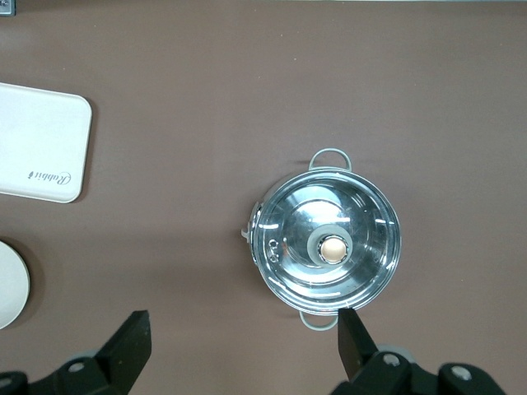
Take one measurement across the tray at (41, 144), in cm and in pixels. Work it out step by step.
Real size ≈ 22.1 cm
Opposite edges: (32, 198), (47, 90)
Size in the image = √((47 − 32)² + (198 − 90)²) = 109 px
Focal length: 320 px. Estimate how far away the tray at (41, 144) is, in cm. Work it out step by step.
Distance from the camera = focal length × real size ÷ size in the image = 320 × 22.1 ÷ 109 = 64.9 cm
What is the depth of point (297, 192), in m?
0.593
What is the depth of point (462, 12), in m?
0.632
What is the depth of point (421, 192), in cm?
64.5
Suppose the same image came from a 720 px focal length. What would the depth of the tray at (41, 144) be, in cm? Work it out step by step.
Distance from the camera = focal length × real size ÷ size in the image = 720 × 22.1 ÷ 109 = 146.0 cm
